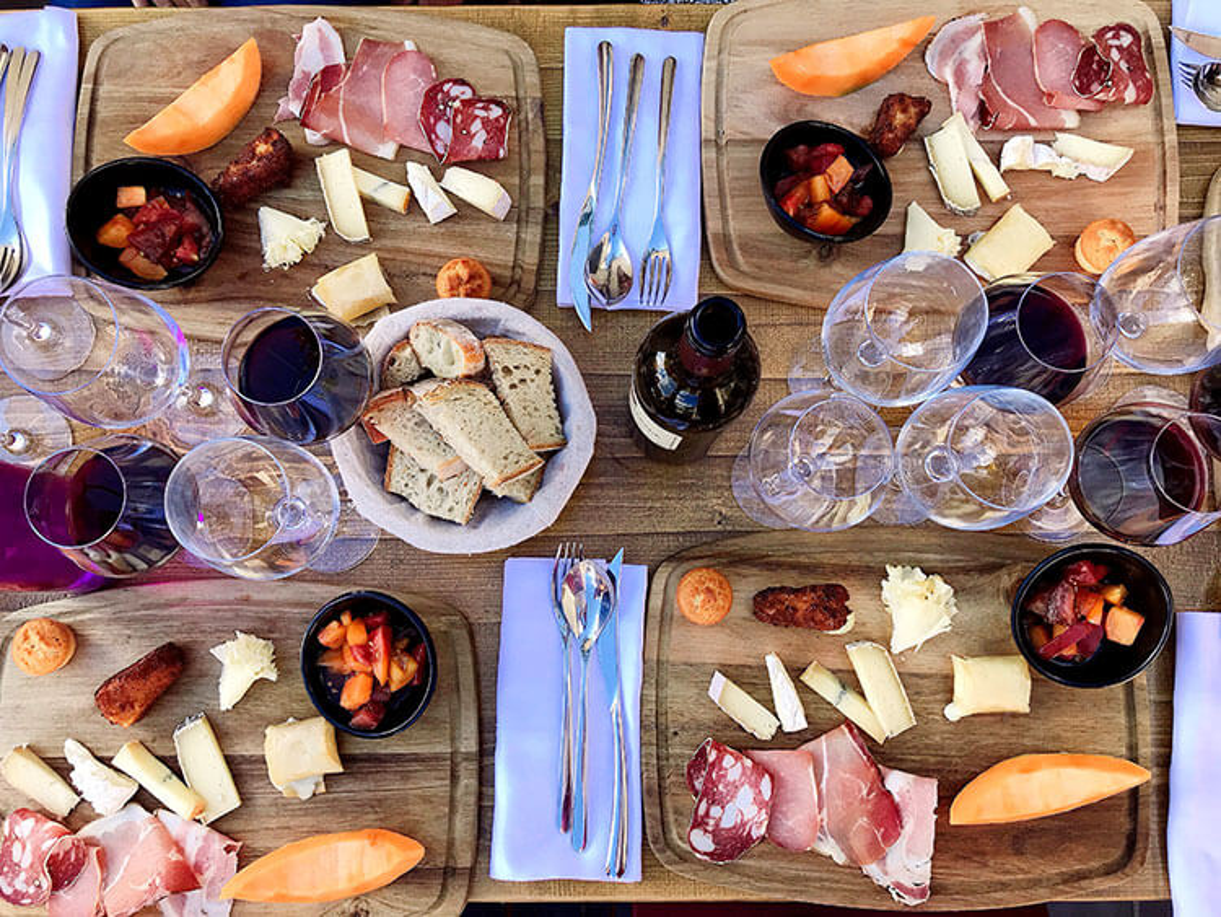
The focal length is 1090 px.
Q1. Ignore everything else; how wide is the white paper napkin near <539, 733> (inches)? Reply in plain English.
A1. The real-world width of the white paper napkin near <539, 733> is close to 3.8 in.

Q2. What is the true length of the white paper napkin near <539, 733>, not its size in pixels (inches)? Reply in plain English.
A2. Taking its longest dimension, the white paper napkin near <539, 733> measures about 8.6 in.

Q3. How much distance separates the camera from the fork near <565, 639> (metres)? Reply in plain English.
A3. From where the picture was taken, the fork near <565, 639> is about 0.758 m away.

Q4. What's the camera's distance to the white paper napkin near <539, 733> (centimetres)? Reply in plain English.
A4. The z-distance from the camera to the white paper napkin near <539, 733> is 75.4 cm.

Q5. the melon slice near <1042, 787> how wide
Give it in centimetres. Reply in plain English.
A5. The width across the melon slice near <1042, 787> works out to 4.2 cm.

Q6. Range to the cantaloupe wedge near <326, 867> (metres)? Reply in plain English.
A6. The camera is separated from the cantaloupe wedge near <326, 867> by 0.728 m.

